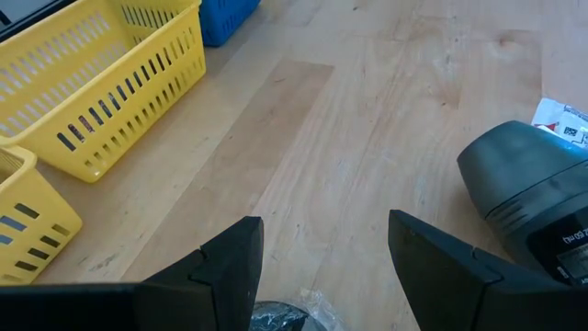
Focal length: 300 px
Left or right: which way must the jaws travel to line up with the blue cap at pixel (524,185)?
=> right
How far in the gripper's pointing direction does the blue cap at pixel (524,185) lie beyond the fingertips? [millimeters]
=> 5
